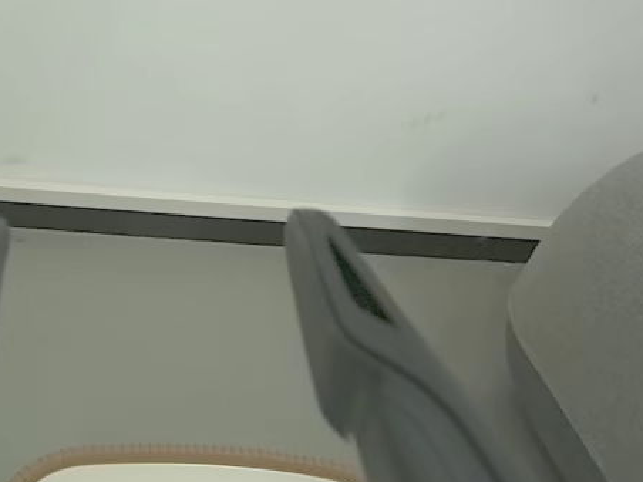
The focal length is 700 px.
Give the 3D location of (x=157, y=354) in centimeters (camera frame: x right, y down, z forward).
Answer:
(-17.3, 12.3, 73.7)

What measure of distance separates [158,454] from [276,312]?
0.372 meters

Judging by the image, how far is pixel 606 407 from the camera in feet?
2.167

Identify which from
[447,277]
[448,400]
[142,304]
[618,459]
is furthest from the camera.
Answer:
[447,277]

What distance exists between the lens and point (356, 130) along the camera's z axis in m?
0.865

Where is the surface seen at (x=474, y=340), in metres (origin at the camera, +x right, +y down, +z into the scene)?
(0.174, 0.116, 0.918)

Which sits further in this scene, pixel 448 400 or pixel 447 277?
pixel 447 277

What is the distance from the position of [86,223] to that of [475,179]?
49.9 cm

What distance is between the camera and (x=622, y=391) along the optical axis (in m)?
0.648

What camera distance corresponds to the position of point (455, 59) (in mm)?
836

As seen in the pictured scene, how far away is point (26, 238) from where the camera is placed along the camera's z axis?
2.641 feet

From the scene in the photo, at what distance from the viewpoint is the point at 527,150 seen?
3.124 ft

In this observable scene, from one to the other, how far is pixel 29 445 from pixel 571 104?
731mm

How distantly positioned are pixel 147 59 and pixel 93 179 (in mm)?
172

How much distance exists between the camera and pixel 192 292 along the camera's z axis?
2.710 ft

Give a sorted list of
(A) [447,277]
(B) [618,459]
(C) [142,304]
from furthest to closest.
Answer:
(A) [447,277]
(C) [142,304]
(B) [618,459]

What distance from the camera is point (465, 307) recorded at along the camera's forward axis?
963 mm

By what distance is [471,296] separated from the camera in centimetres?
98.6

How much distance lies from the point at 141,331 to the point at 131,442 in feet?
0.466

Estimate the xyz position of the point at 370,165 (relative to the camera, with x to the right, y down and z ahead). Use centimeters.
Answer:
(5.8, -9.5, 90.5)

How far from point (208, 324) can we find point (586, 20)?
543mm
